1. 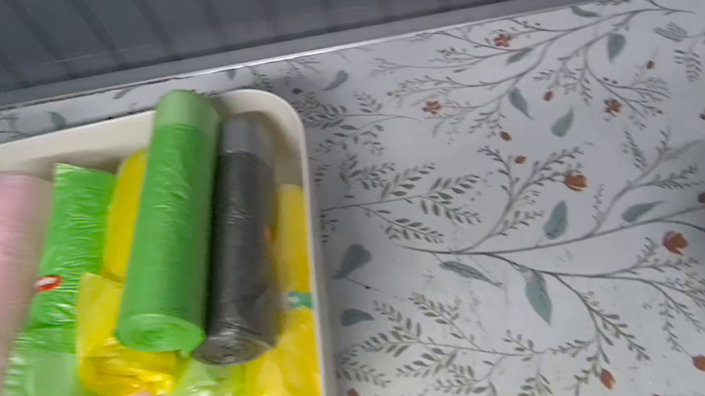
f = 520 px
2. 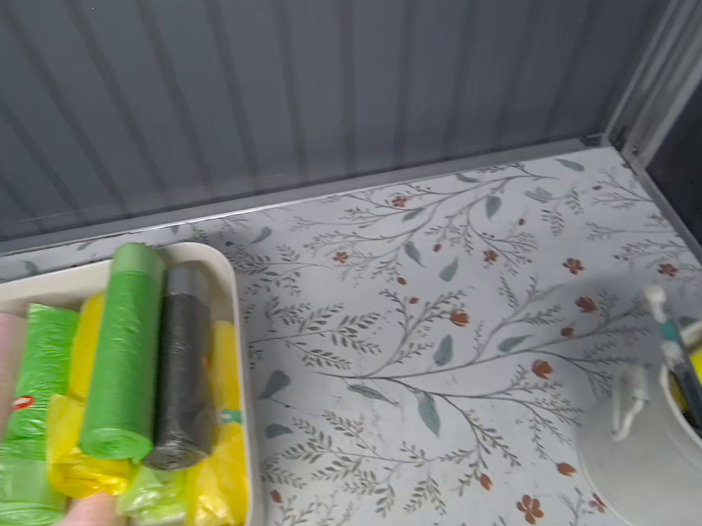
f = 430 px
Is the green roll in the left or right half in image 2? Left
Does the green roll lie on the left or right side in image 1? Left
